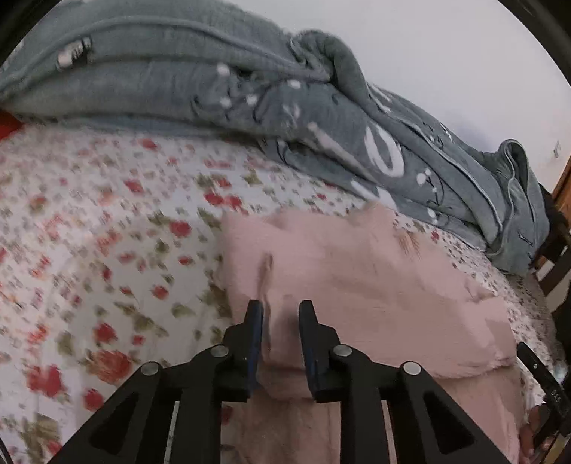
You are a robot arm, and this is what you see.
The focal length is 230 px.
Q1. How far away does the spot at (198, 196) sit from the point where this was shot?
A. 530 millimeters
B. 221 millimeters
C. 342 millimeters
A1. B. 221 millimeters

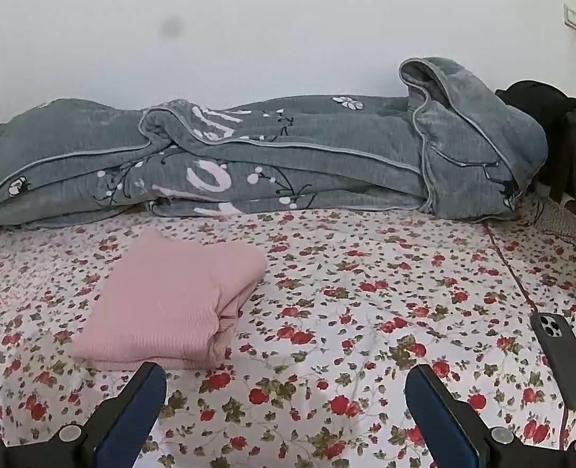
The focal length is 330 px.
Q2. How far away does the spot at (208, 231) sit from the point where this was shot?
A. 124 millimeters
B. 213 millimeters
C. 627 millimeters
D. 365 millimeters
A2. C. 627 millimeters

